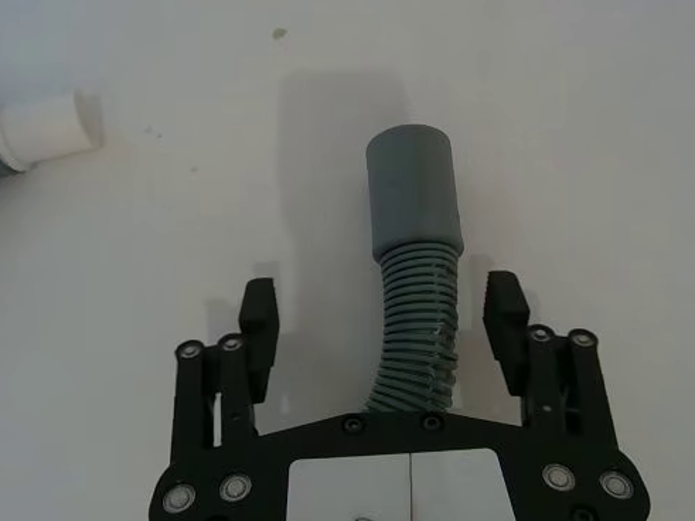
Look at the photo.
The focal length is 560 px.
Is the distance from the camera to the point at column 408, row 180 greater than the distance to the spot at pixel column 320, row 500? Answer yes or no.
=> Yes
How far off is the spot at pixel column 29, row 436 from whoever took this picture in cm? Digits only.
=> 18.9
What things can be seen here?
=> Black gripper, grey ribbed hose, white cylindrical piece, pale surface
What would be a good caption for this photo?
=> An open black gripper reaches over a grey corrugated hose.
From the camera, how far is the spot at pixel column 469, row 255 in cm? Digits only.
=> 20.1
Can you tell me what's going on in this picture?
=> A black two-fingered gripper is open around a grey ribbed hose with a smooth cuff at its end, lying on a pale surface.
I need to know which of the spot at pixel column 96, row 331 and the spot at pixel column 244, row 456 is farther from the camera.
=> spot at pixel column 96, row 331
